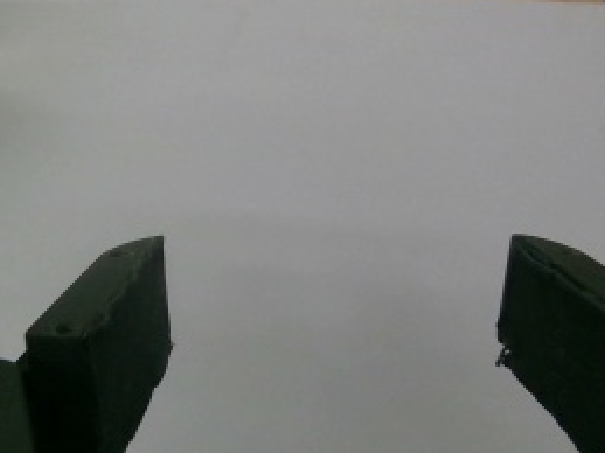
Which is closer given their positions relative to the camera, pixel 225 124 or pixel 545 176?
pixel 545 176

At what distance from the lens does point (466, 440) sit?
174 mm

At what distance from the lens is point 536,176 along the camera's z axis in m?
0.249

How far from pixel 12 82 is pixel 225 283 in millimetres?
195

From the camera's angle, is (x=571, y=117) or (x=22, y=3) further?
(x=22, y=3)

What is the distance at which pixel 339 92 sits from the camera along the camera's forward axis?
0.289 meters

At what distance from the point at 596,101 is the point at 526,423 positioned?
0.636 ft

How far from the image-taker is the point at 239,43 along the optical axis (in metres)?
0.319

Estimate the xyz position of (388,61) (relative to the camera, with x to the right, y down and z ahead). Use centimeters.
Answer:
(5.2, -9.9, 30.7)

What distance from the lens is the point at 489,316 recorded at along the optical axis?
0.203 metres

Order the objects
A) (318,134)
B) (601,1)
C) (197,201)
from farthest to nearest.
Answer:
(601,1), (318,134), (197,201)

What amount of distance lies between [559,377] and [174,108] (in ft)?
0.807

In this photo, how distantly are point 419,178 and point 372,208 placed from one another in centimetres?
3.1

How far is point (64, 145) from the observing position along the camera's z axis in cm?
26.3

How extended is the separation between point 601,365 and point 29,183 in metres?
0.253

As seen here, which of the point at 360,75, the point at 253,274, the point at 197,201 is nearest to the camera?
the point at 253,274

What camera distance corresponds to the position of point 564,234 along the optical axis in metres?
0.228

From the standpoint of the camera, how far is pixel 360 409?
0.180m

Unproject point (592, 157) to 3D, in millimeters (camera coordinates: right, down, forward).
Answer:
(145, -35, 257)

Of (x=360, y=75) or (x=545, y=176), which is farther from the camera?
(x=360, y=75)

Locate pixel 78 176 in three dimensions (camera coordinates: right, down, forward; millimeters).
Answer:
(-111, -25, 250)

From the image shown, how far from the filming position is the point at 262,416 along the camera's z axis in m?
0.179
